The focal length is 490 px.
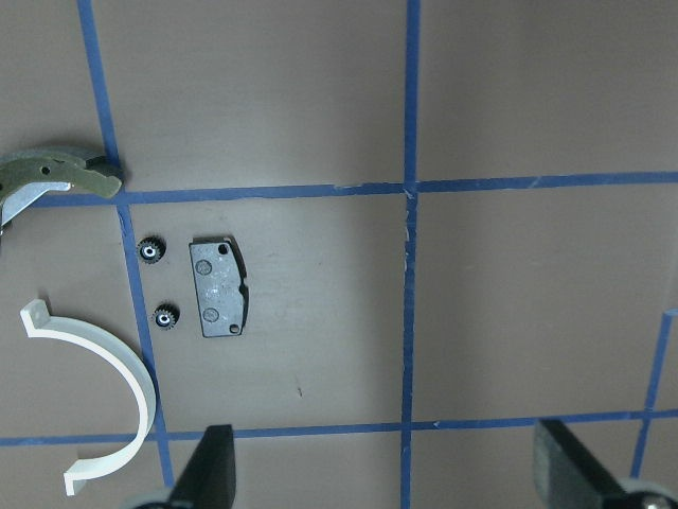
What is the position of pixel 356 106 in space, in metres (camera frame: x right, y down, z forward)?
(0.012, -0.118, 0.388)

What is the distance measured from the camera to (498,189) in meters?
0.41

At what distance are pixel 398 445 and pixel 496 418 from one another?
0.330ft

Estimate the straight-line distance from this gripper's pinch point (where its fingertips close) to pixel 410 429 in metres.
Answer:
0.35

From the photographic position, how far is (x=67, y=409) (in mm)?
471

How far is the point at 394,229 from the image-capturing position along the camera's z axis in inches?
16.60

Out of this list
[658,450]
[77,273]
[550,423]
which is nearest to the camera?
[550,423]

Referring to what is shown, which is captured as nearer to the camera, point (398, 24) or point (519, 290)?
point (398, 24)

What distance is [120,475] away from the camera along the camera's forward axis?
498 millimetres

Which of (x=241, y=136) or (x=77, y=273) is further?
(x=77, y=273)

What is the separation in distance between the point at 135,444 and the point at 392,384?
0.25 m

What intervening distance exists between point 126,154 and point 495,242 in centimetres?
31.6

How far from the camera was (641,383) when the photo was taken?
1.569 feet

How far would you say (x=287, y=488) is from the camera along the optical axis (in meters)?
0.51

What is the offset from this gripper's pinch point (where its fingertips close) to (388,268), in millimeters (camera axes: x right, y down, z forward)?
(29, -47, 273)

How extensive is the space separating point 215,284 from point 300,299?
0.07 metres

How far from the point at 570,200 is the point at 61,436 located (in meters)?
0.52

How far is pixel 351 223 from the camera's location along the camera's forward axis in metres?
0.42

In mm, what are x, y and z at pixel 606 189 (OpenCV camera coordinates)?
(224, -57, 415)

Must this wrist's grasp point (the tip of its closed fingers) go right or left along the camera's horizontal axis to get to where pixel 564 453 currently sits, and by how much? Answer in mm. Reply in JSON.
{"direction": "right", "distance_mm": 44}

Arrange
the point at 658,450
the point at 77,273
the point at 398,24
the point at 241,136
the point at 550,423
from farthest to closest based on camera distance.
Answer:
the point at 658,450 > the point at 77,273 > the point at 241,136 > the point at 398,24 > the point at 550,423

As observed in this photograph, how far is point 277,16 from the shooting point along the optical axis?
0.36 meters

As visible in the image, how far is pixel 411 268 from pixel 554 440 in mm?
306

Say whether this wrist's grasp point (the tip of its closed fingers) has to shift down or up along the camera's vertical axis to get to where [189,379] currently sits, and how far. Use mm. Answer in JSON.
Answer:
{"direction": "down", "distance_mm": 58}

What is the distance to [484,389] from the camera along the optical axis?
476mm

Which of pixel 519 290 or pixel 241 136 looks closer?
pixel 241 136

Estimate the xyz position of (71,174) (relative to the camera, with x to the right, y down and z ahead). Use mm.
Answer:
(-209, -63, 379)
